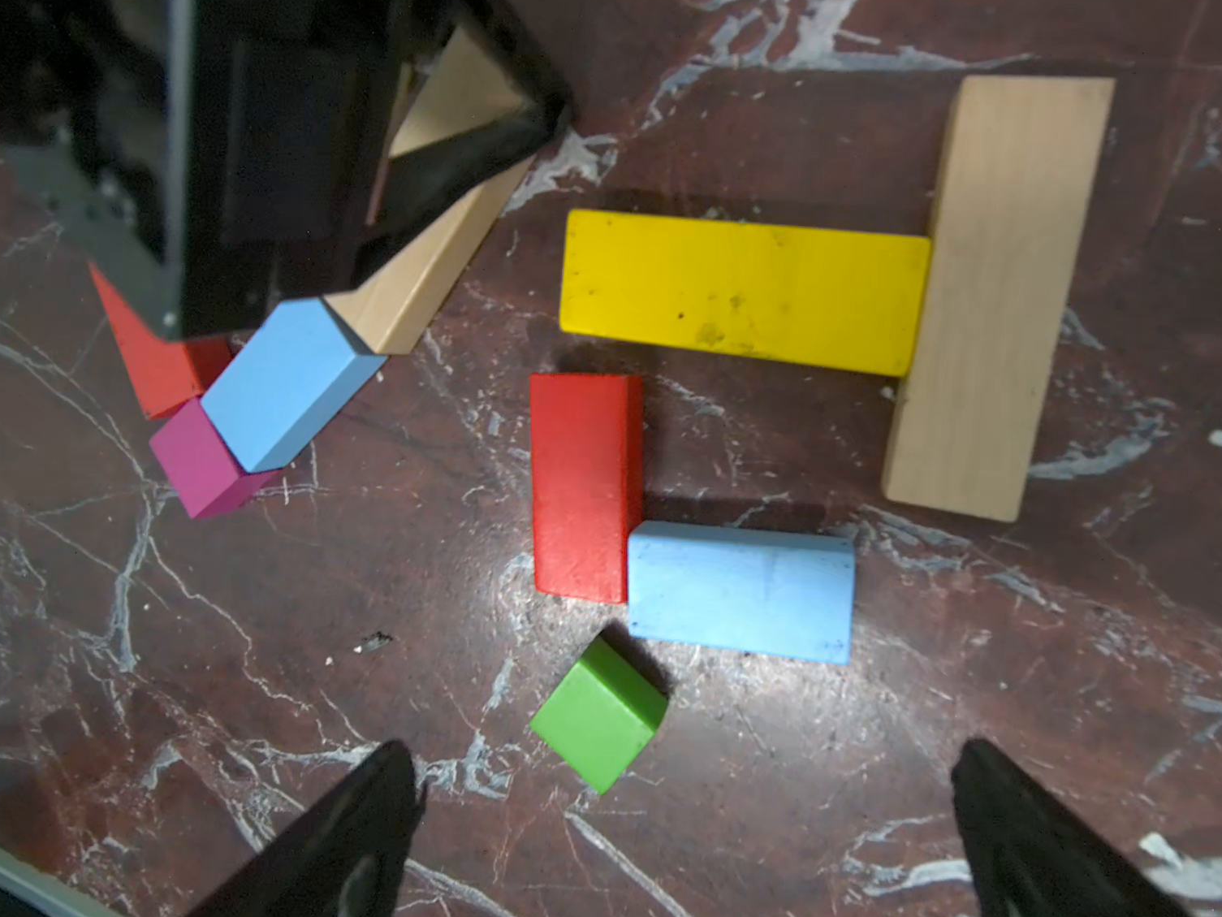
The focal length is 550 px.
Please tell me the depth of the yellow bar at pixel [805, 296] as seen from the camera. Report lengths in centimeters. Approx. 13.3 centimeters
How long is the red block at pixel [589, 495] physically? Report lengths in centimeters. Approx. 5.9 centimeters
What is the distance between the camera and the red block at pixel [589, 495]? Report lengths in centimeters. Approx. 15.3 centimeters
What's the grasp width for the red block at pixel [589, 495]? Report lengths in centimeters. Approx. 3.1 centimeters
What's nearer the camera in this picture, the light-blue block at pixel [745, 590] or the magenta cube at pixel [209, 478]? The light-blue block
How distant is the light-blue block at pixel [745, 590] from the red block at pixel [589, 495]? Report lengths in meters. Approx. 0.049 meters
